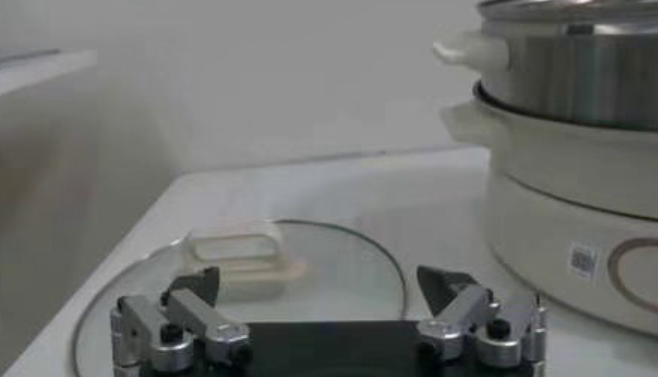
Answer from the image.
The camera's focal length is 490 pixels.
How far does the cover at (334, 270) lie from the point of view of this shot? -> 46.2 cm
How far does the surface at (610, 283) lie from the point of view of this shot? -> 33.9 cm
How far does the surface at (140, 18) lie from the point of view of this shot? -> 69.0 cm
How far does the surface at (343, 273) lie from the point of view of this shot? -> 45.5 cm
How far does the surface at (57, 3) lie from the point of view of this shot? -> 68.4 cm
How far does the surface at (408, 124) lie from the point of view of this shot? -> 73.5 cm
